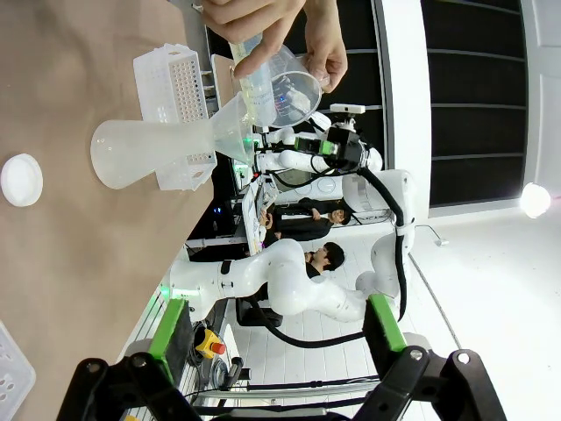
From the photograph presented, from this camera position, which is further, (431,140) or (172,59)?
(431,140)

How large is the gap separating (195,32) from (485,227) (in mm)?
4753

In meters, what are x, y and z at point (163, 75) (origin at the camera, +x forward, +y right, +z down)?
(0.502, -0.206, -0.249)

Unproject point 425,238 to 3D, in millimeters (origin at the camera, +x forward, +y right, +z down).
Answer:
(4027, 1994, 299)

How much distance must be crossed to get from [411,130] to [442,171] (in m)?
0.867

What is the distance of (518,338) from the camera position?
2.149 metres

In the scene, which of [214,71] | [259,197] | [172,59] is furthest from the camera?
[259,197]

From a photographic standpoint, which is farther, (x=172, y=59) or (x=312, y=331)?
(x=312, y=331)

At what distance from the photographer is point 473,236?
3814 mm

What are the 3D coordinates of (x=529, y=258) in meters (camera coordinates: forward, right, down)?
(3.093, 3.130, 0.528)

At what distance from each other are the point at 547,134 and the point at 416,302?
12.178 feet

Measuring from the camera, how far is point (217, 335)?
1091 mm

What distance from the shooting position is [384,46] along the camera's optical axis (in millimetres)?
3600

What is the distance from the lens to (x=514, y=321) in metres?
2.344

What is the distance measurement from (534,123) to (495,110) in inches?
35.49

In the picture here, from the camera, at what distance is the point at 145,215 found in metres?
0.528

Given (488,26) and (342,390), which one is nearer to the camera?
(342,390)

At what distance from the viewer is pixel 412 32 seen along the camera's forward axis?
3.416 meters

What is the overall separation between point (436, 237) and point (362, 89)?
2.263 metres

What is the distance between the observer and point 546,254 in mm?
3047

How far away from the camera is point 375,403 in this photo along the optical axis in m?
0.077

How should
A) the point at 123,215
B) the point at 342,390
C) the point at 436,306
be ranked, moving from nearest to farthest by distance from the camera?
the point at 123,215 < the point at 342,390 < the point at 436,306

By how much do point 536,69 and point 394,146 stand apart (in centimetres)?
285.9
